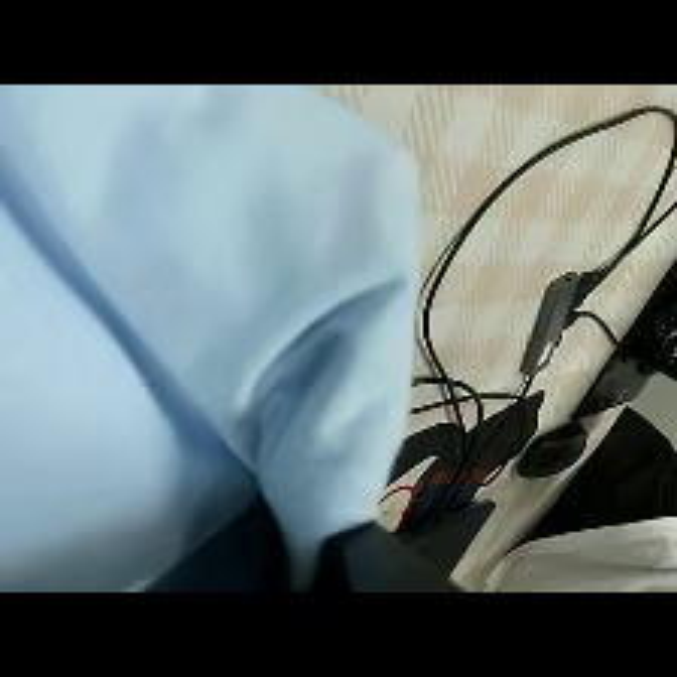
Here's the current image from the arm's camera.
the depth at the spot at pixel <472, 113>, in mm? 406
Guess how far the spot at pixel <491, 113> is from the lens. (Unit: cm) 42
